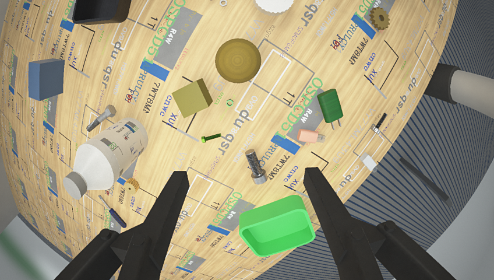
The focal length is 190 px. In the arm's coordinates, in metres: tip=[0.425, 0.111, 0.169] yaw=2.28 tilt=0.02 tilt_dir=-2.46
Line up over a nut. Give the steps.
Nut: at (228, 104)
Where the gripper would land: (244, 101)
Offset right in the image: about -0.022 m
Offset up in the image: about -0.003 m
Image right, in the arm's axes = (cos(yaw), sin(yaw)) = (cos(2.28), sin(2.28)) = (-0.651, 0.759)
Image up, in the arm's axes = (-sin(yaw), cos(yaw)) = (-0.759, -0.651)
Move = offset right * image right + offset up * image up = -0.022 * (-0.651, 0.759) + (-0.003) * (-0.759, -0.651) = (0.017, -0.015) m
Goal = tip + move = (0.425, 0.111) + (0.017, -0.015) = (0.442, 0.096) m
Length of the move = sqrt(0.017^2 + (-0.015)^2) = 0.023 m
Lined up before the move (within 0.02 m)? 0.023 >= 0.02, so no
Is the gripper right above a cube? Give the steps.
Cube: at (192, 98)
Where the gripper would land: (244, 101)
Offset right in the image: about -0.065 m
Offset up in the image: about 0.015 m
Image right, in the arm's axes = (cos(yaw), sin(yaw)) = (cos(2.28), sin(2.28)) = (-0.651, 0.759)
Image up, in the arm's axes = (-sin(yaw), cos(yaw)) = (-0.759, -0.651)
Move = offset right * image right + offset up * image up = -0.065 * (-0.651, 0.759) + 0.015 * (-0.759, -0.651) = (0.031, -0.059) m
Goal = tip + move = (0.425, 0.111) + (0.031, -0.059) = (0.456, 0.052) m
Length of the move = sqrt(0.031^2 + (-0.059)^2) = 0.067 m
Lined up (within 0.02 m)? 0.067 >= 0.02, so no
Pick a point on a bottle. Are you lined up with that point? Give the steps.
Bottle: at (106, 157)
Where the gripper would land: (244, 101)
Offset right in the image: about -0.163 m
Offset up in the image: about -0.032 m
Image right, in the arm's axes = (cos(yaw), sin(yaw)) = (cos(2.28), sin(2.28)) = (-0.651, 0.759)
Image up, in the arm's axes = (-sin(yaw), cos(yaw)) = (-0.759, -0.651)
Move = offset right * image right + offset up * image up = -0.163 * (-0.651, 0.759) + (-0.032) * (-0.759, -0.651) = (0.130, -0.103) m
Goal = tip + move = (0.425, 0.111) + (0.130, -0.103) = (0.555, 0.008) m
Length of the move = sqrt(0.130^2 + (-0.103)^2) = 0.166 m
Lined up (within 0.02 m)? 0.166 >= 0.02, so no
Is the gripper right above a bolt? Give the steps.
Bolt: at (210, 138)
Where the gripper would land: (244, 101)
Offset right in the image: about -0.051 m
Offset up in the image: about -0.052 m
Image right, in the arm's axes = (cos(yaw), sin(yaw)) = (cos(2.28), sin(2.28)) = (-0.651, 0.759)
Image up, in the arm's axes = (-sin(yaw), cos(yaw)) = (-0.759, -0.651)
Move = offset right * image right + offset up * image up = -0.051 * (-0.651, 0.759) + (-0.052) * (-0.759, -0.651) = (0.073, -0.005) m
Goal = tip + move = (0.425, 0.111) + (0.073, -0.005) = (0.498, 0.106) m
Length of the move = sqrt(0.073^2 + (-0.005)^2) = 0.073 m
Lined up (within 0.02 m)? 0.073 >= 0.02, so no
